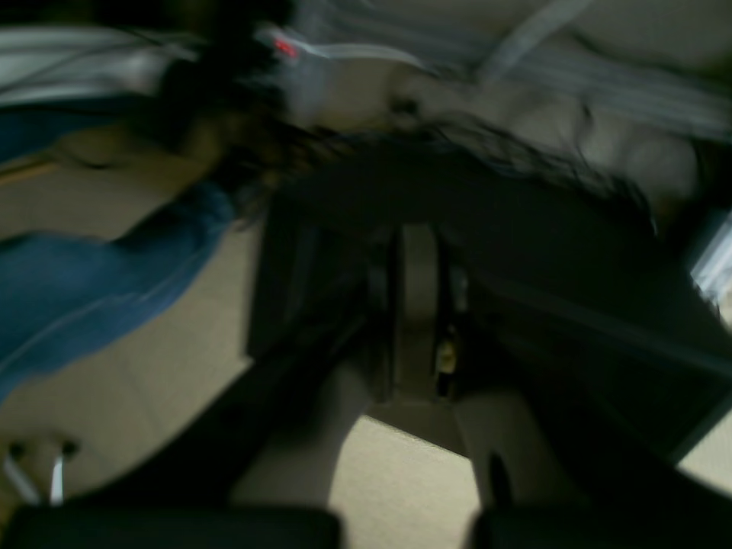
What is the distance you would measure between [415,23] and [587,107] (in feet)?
0.38

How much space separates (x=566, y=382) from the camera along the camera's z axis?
0.07m

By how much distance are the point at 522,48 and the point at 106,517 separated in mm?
272

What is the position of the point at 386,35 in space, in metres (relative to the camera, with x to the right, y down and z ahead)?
(0.013, -0.148, 0.257)

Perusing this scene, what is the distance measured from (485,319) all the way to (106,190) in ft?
1.30

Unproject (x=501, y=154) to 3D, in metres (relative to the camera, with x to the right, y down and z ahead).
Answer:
(0.088, -0.077, 0.260)

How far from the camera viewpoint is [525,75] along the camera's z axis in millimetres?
237

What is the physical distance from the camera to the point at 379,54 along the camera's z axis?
0.26 meters

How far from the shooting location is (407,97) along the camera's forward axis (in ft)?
0.88

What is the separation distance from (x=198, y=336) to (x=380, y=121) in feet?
0.93

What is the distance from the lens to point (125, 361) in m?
0.49

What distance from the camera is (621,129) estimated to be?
0.751 feet

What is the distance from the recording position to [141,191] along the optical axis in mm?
371

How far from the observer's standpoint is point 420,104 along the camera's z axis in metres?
0.27

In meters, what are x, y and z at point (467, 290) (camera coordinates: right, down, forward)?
(0.023, 0.003, 0.090)

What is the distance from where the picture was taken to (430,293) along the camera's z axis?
0.298 feet
